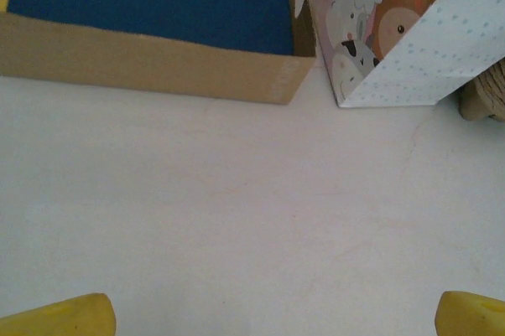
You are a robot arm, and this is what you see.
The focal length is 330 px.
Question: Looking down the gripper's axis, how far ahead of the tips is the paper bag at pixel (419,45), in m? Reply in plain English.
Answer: In the pointing direction, the distance still to close between the jaws and the paper bag at pixel (419,45) is 0.171 m.

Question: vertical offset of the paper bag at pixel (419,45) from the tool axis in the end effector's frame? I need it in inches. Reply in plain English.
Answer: For the arm to point straight at the paper bag at pixel (419,45), its up/down shift in the gripper's own frame is 2.5 in up.

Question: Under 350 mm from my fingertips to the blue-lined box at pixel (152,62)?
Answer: yes

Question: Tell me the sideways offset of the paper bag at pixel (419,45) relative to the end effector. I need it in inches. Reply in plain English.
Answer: For the fingers to line up with the paper bag at pixel (419,45), the hand should shift 3.9 in to the right.

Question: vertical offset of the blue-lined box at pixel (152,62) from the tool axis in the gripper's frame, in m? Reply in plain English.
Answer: The up/down offset of the blue-lined box at pixel (152,62) from the tool axis, in the gripper's frame, is 0.053 m up.

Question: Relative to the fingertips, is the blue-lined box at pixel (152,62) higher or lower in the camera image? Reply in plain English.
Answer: The blue-lined box at pixel (152,62) is higher in the camera image.

